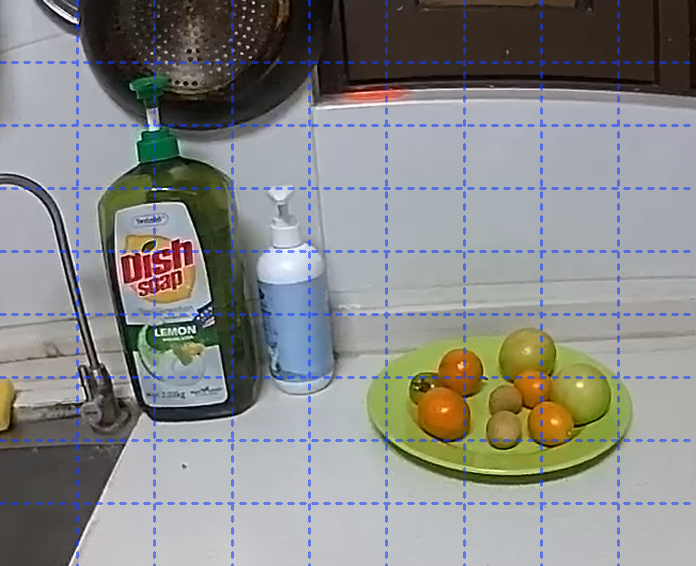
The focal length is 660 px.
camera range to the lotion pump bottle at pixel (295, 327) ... 572mm
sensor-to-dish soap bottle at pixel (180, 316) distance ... 529mm
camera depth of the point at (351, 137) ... 612mm
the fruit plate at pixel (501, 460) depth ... 453mm
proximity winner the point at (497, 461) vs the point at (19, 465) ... the point at (497, 461)
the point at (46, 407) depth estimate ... 626mm
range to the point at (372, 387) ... 560mm
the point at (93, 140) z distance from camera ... 606mm
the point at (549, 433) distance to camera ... 470mm
